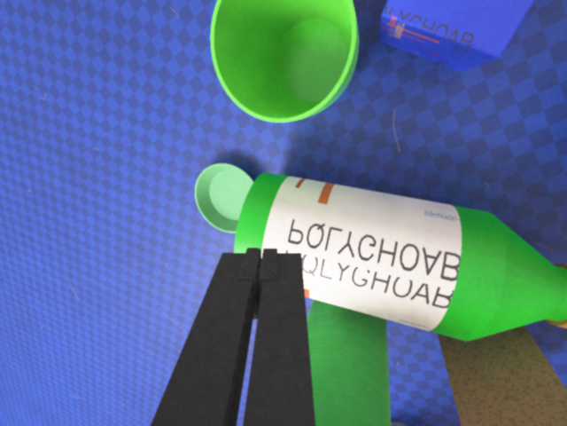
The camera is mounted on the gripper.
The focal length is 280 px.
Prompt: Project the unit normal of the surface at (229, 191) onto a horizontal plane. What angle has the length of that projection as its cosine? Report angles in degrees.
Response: Approximately 90 degrees

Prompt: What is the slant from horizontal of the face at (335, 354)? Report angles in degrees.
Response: Approximately 90 degrees

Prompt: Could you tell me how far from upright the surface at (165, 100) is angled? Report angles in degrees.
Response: Approximately 90 degrees

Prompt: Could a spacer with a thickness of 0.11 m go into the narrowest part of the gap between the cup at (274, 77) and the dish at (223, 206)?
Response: No

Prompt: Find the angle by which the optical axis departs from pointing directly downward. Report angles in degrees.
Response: Approximately 27 degrees

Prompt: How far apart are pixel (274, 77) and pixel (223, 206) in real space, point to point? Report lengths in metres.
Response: Approximately 0.10 m

